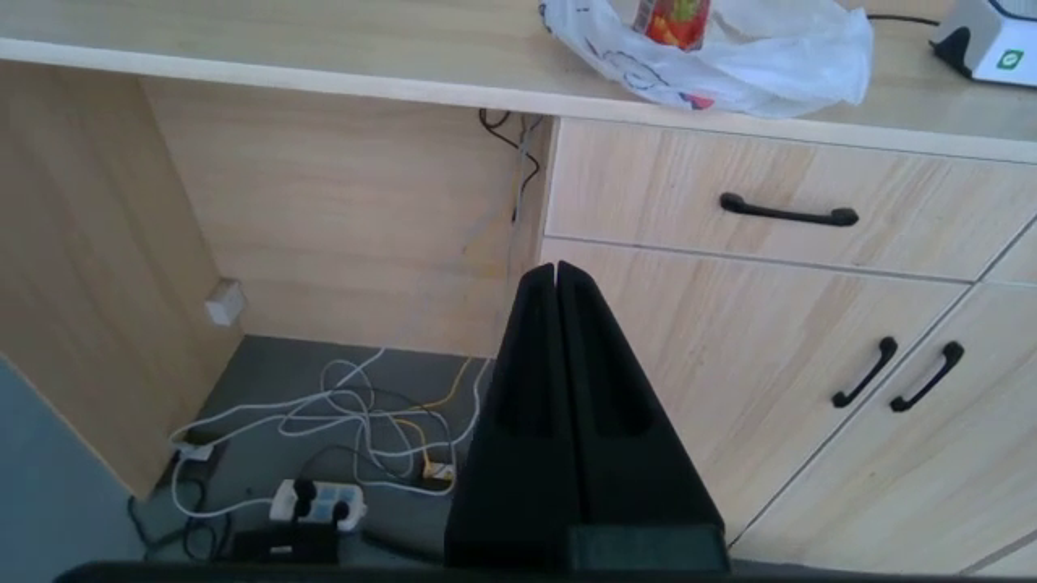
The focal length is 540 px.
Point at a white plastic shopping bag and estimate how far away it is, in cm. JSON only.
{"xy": [780, 63], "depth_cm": 38.6}
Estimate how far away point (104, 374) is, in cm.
95.5
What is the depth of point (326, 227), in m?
1.135
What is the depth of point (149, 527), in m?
1.059
